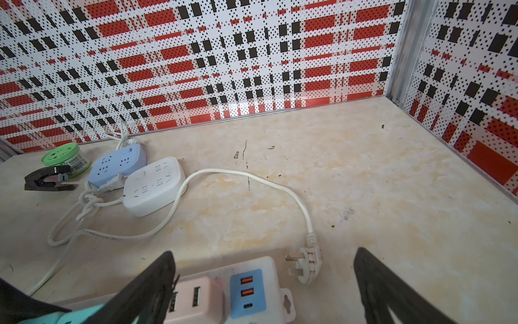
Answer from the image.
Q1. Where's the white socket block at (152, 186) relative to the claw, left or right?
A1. left

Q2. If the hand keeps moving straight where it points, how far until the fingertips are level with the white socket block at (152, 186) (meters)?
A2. 0.198 m

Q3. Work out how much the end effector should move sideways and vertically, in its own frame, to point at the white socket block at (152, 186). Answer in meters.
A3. left 0.186 m, down 0.093 m

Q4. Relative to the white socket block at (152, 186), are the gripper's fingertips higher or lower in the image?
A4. lower

